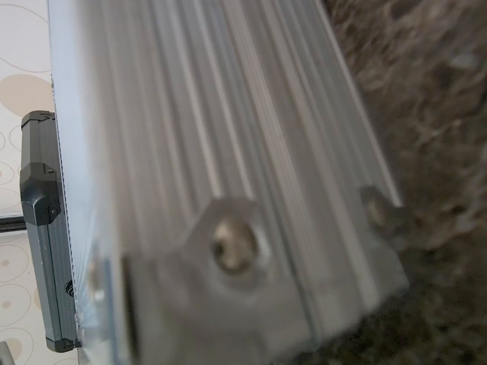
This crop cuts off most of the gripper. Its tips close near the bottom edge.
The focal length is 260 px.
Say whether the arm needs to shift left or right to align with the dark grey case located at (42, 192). left
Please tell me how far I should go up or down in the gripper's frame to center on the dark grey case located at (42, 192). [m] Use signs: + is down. 0.022
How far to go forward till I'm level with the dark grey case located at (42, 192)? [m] 0.195
